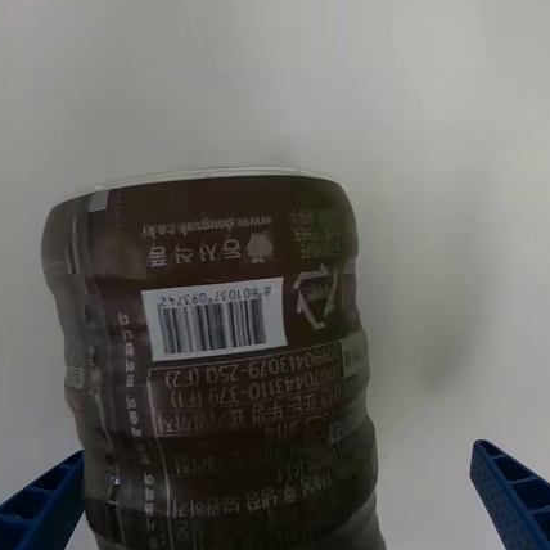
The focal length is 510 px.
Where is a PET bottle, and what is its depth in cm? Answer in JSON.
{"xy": [228, 456], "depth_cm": 8.9}
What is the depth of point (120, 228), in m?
0.085
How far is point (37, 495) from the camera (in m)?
0.118
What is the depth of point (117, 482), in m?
0.094
